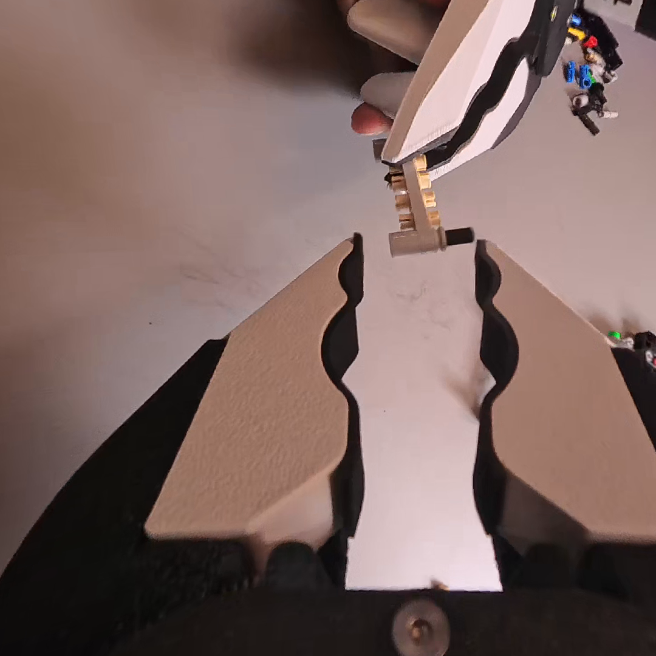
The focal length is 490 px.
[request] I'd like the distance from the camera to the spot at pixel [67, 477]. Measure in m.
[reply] 0.176 m
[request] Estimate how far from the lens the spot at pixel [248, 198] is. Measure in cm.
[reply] 21.4 cm
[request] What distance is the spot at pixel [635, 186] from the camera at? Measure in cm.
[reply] 30.6 cm
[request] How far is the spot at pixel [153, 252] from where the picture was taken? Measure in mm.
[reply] 198 mm
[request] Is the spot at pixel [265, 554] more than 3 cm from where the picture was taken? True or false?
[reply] True
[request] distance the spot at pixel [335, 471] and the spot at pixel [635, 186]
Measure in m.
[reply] 0.343 m
